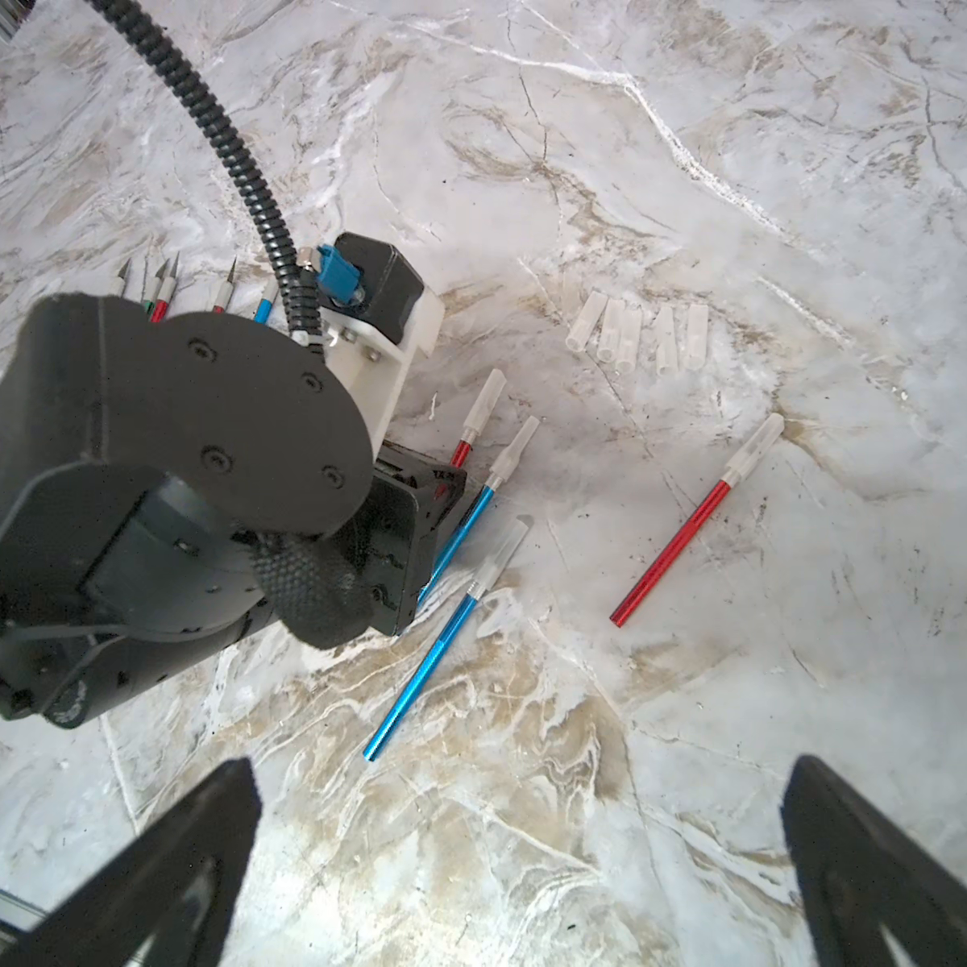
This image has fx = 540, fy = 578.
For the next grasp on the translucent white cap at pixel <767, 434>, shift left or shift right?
Right.

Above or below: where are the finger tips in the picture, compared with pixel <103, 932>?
Above.

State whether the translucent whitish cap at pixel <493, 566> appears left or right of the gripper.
Left.

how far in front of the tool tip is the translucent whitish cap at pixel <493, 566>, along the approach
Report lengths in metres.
Around 0.188 m.

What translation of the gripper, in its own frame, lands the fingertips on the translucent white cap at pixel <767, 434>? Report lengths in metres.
0.133 m right; 0.025 m down; 0.217 m forward.

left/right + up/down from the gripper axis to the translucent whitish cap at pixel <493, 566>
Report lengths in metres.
0.018 m left; 0.087 m down.

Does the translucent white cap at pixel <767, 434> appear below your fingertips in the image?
No.

